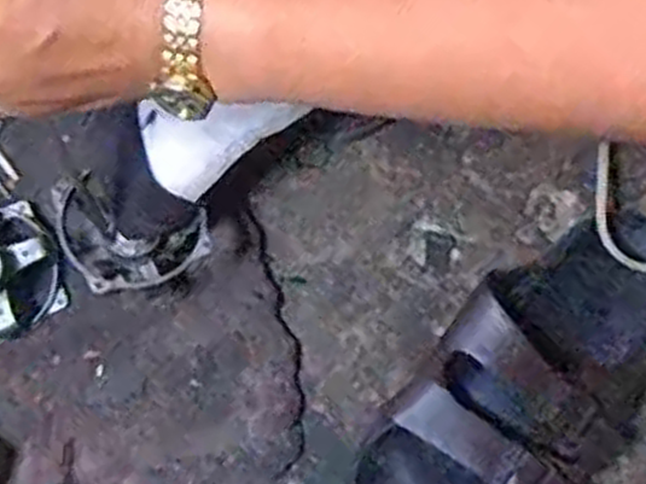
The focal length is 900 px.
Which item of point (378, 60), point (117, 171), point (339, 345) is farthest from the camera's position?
point (339, 345)

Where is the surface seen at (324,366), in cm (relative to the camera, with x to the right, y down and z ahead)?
(0.0, 7.6, 55.7)

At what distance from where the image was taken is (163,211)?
1.694 ft

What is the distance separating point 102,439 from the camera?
0.53 m

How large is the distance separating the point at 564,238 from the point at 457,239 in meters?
0.06

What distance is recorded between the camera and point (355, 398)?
55.4cm

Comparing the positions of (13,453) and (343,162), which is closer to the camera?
(13,453)

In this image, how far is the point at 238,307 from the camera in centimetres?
55.6

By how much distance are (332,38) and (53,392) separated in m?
0.32

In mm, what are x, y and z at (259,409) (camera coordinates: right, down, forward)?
(-39, 101, 545)

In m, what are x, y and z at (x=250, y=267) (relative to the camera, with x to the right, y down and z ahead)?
(-0.045, 0.016, 0.562)

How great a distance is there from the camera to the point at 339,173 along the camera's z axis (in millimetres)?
582

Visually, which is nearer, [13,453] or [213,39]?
[213,39]

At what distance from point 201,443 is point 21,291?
14.2 cm

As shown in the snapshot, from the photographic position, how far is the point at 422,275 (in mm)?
579

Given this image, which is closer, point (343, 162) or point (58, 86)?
point (58, 86)

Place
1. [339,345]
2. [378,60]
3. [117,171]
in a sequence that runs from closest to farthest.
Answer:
[378,60] < [117,171] < [339,345]

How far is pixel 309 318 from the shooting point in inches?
22.16

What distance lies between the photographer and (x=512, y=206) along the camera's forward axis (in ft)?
1.95

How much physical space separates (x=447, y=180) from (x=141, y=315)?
21.3cm

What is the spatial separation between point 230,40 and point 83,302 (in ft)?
0.88

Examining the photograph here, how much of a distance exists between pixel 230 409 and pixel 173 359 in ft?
0.15

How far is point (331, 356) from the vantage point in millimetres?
558
